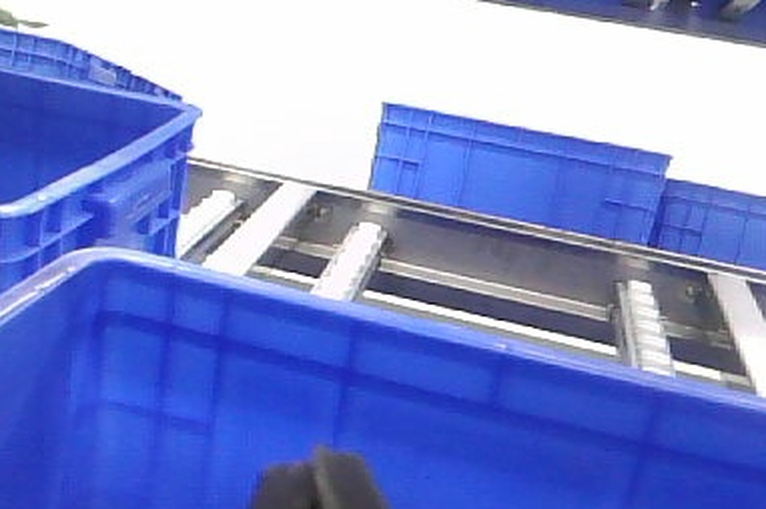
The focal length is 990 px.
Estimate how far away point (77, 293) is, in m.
0.471
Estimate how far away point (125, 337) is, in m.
0.498
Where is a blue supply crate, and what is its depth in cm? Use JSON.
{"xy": [442, 157], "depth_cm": 150.6}
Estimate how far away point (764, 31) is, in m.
1.897
